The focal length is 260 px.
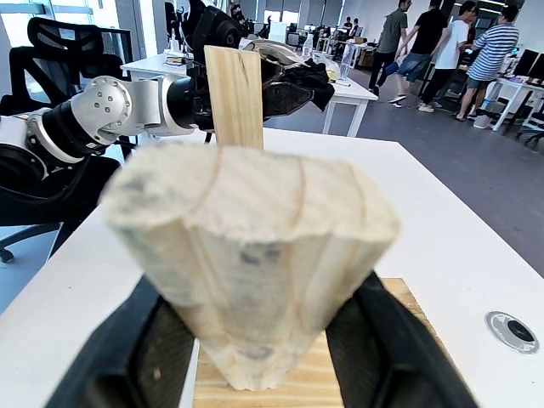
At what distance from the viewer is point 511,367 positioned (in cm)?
25.3

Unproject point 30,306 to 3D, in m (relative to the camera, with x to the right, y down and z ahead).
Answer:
(-0.256, 0.085, 0.276)

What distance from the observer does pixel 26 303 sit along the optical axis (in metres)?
0.277

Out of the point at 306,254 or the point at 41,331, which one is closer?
the point at 306,254

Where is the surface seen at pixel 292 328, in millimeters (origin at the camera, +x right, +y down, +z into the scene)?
(7, 28, 70)

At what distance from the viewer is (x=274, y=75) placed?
0.820 feet

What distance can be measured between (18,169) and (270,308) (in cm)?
37.1

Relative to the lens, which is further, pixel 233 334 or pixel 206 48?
pixel 206 48

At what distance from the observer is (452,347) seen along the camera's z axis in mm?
270

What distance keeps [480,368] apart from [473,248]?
0.199m

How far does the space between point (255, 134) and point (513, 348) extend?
13.60 inches

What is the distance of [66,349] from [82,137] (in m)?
0.230

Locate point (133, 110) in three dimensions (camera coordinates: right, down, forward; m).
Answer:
(-0.151, -0.133, 0.293)

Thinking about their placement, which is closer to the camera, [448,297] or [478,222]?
[448,297]

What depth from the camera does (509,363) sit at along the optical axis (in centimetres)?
25.7

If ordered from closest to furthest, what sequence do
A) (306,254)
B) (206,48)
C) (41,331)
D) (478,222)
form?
1. (306,254)
2. (206,48)
3. (41,331)
4. (478,222)

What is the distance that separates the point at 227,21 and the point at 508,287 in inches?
17.78

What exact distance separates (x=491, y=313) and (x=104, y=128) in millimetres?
501

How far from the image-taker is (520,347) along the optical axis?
27.0cm

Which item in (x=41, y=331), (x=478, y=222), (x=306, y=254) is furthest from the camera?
(x=478, y=222)

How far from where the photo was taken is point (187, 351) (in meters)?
0.071

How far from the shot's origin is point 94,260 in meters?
0.322

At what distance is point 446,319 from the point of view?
0.966 ft
